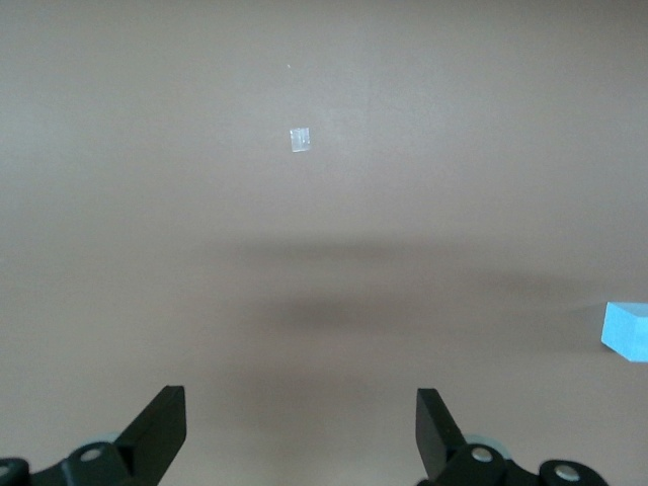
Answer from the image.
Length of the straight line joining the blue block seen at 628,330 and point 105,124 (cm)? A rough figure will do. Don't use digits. Seventy-five centimetres
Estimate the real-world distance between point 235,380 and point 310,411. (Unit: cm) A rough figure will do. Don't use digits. Thirteen centimetres
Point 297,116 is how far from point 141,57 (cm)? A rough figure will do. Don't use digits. Twenty-one centimetres
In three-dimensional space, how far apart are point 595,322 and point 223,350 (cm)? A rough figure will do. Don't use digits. Fifty-four centimetres
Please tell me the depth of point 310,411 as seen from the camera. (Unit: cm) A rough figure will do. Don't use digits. Sixty-one centimetres
